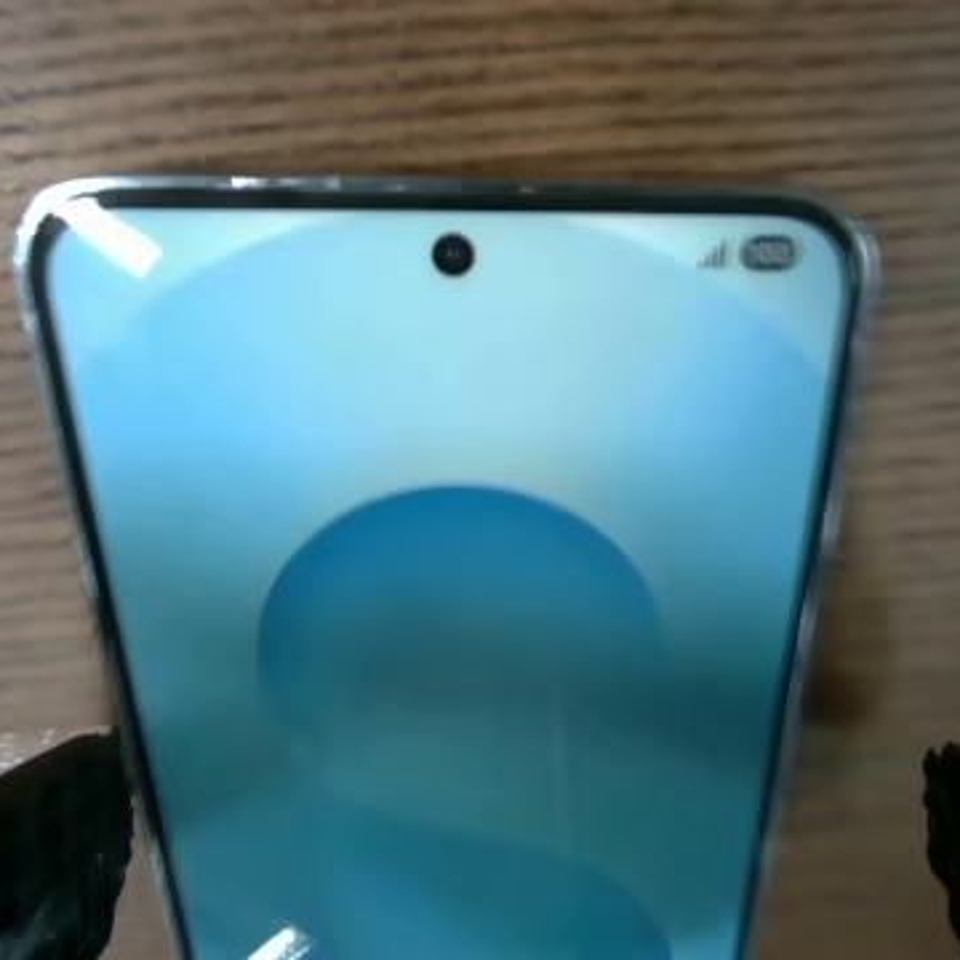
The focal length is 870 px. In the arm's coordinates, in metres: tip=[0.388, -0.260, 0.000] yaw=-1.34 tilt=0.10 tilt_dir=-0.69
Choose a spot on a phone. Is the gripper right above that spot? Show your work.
Phone: pixel (449, 409)
Where the gripper would land: (537, 778)
Offset right in the picture: about -0.008 m
Offset up in the picture: about 0.043 m
Picture right, in the arm's axes = (cos(yaw), sin(yaw)) = (cos(-1.34), sin(-1.34)) = (0.229, -0.973)
Picture up, in the arm's axes = (-sin(yaw), cos(yaw)) = (0.973, 0.229)
Move = offset right * picture right + offset up * picture up = -0.008 * (0.229, -0.973) + 0.043 * (0.973, 0.229) = (0.040, 0.018) m
Target = tip + move = (0.388, -0.260) + (0.040, 0.018) = (0.428, -0.242) m
Length of the move = sqrt(0.040^2 + 0.018^2) = 0.044 m
Lined up (within 0.02 m)? 0.044 >= 0.02, so no
